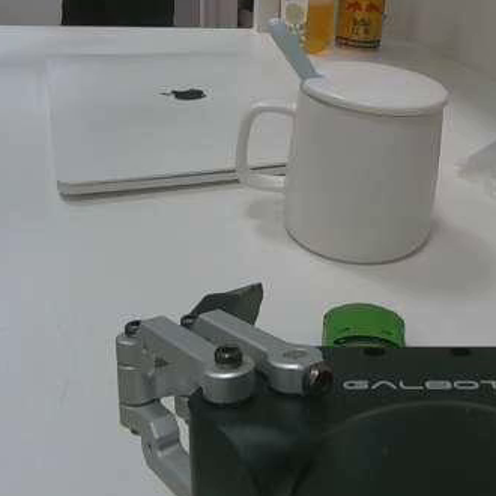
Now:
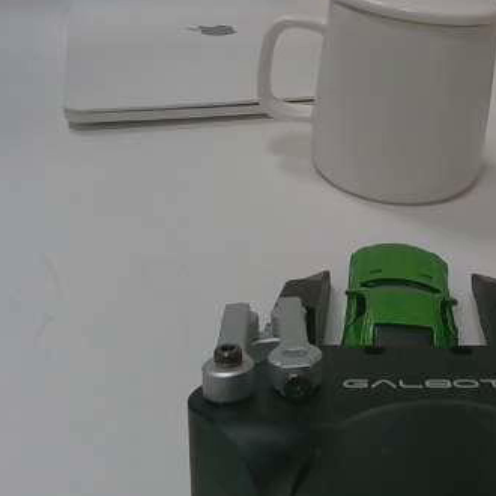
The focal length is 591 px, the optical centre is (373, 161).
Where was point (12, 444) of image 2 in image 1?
[55, 492]
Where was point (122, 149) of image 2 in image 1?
[113, 220]
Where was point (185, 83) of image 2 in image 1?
[165, 152]
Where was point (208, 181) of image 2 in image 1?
[193, 248]
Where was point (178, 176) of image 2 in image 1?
[166, 245]
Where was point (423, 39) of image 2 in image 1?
[379, 128]
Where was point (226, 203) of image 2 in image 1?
[211, 269]
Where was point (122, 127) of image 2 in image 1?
[110, 197]
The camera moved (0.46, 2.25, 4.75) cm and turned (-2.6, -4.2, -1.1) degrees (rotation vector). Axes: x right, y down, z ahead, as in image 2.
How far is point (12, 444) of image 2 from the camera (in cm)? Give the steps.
In image 1: (55, 492)
Lens distortion: small
Without the rotation = (55, 492) rotated by (2.6, 4.2, 1.1) degrees = (110, 441)
Shift in x = 110 − 12 = 98 px
Pixels from centre = 110 − 373 = -263 px
Depth = (focal length × move right − pixels from centre × move ahead) / shift = (591 × 0.46 − (-263) × 4.75) / 98 = (271.86 − (-1249.25)) / 98 = 1521.11 / 98 = 15.5 cm
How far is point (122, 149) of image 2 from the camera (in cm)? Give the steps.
In image 1: (113, 220)
Lens distortion: small
Without the rotation = (113, 220) rotated by (2.6, 4.2, 1.1) degrees = (163, 187)
Shift in x = 163 − 122 = 41 px
Pixels from centre = 163 − 373 = -210 px
Depth = (focal length × move right − pixels from centre × move ahead) / shift = (591 × 0.46 − (-210) × 4.75) / 41 = (271.86 − (-997.5)) / 41 = 1269.36 / 41 = 31.0 cm
